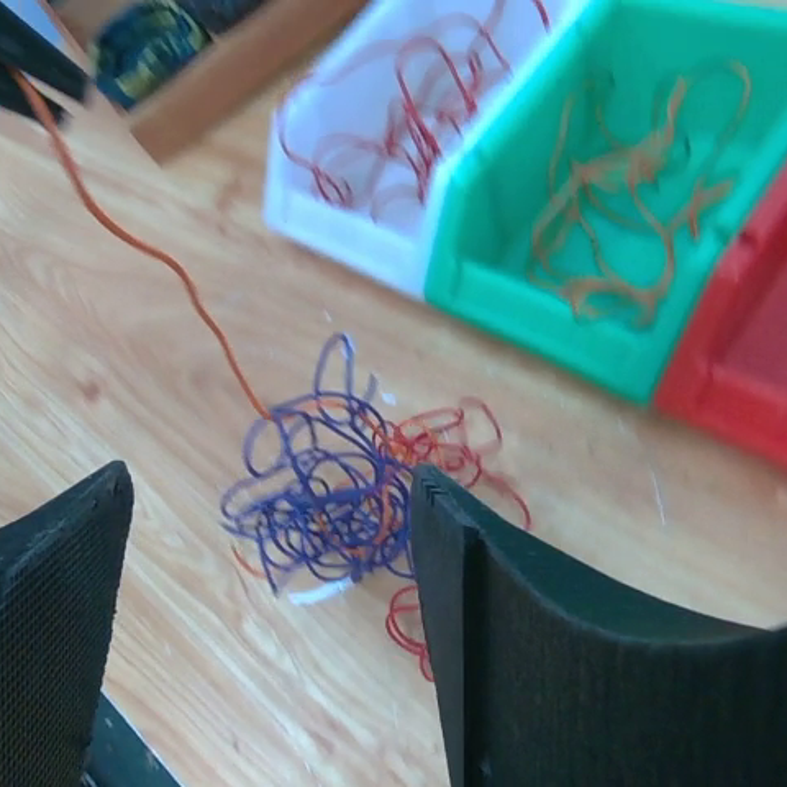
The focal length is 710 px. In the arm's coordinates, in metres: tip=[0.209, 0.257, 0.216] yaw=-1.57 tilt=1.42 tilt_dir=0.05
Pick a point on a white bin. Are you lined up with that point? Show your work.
White bin: at (371, 233)
Where the gripper would land, going straight down: (436, 655)
Error right in the picture ≈ -0.006 m
Error up in the picture ≈ 0.208 m
Picture right, in the arm's axes = (cos(yaw), sin(yaw)) = (cos(-1.57), sin(-1.57)) = (0.001, -1.000)
Picture up, in the arm's axes = (-sin(yaw), cos(yaw)) = (1.000, 0.001)
Move = error right × picture right + error up × picture up = -0.006 × (0.001, -1.000) + 0.208 × (1.000, 0.001) = (0.208, 0.006) m
Goal = tip + move = (0.209, 0.257) + (0.208, 0.006) = (0.417, 0.263) m
Length of the move = √(0.208² + 0.006²) = 0.208 m
Lined up (within 0.02 m)? 0.208 ≥ 0.02, so no
